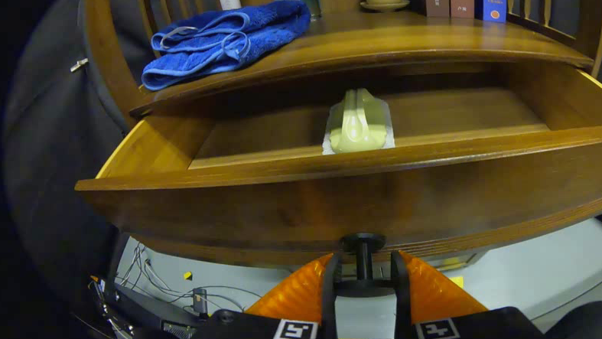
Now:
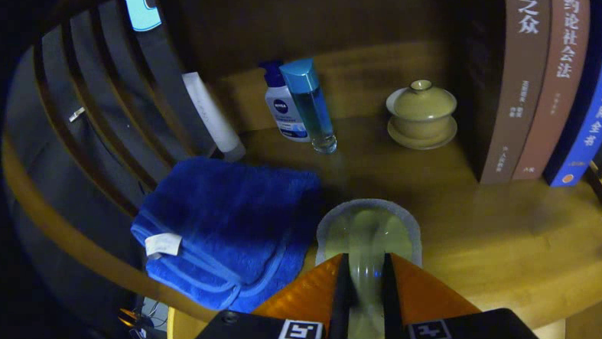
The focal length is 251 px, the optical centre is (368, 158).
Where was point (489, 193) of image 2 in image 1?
[437, 23]
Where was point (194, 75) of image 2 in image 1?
out of view
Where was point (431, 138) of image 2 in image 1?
[390, 5]
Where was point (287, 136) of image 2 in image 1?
hidden
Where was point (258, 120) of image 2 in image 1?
hidden
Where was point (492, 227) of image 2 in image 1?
[437, 25]
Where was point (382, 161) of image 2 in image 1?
[355, 18]
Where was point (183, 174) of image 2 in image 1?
[210, 14]
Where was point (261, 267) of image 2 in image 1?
[264, 23]
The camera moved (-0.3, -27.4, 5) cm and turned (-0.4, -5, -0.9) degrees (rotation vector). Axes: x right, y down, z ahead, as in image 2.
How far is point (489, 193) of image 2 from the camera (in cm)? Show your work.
Match in image 1: (437, 23)
Lens distortion: too large to triangulate
Depth by eye ≈ 24.3 cm
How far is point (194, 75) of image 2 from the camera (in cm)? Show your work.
Match in image 1: out of view, so can't triangulate
Depth by eye ≈ 24.1 cm
